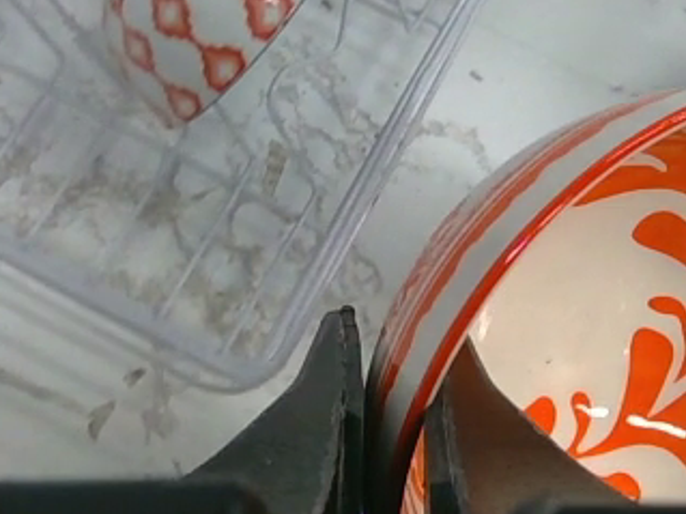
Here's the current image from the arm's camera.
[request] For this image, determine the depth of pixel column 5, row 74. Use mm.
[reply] ~382 millimeters.
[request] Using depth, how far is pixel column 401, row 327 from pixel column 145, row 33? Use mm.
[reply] ~195 millimeters.
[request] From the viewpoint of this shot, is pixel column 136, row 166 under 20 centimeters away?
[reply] Nope.
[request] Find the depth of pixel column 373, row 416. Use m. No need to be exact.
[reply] ~0.10 meters.
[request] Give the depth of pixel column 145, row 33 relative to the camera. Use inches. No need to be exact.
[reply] ~11 inches.
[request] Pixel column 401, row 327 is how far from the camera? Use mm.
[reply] ~114 millimeters.
